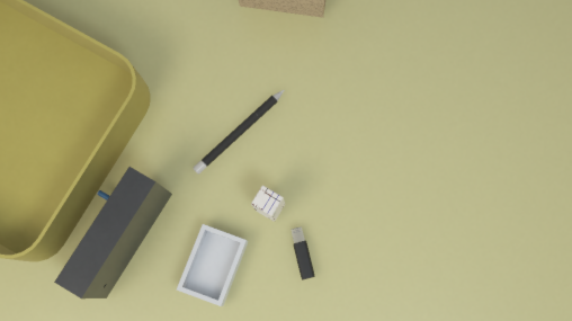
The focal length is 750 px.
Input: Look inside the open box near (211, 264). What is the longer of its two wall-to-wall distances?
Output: 0.062 m
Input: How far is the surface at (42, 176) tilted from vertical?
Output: 90°
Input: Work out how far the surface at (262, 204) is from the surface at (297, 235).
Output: 0.064 m
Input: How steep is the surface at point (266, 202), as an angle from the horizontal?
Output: 0°
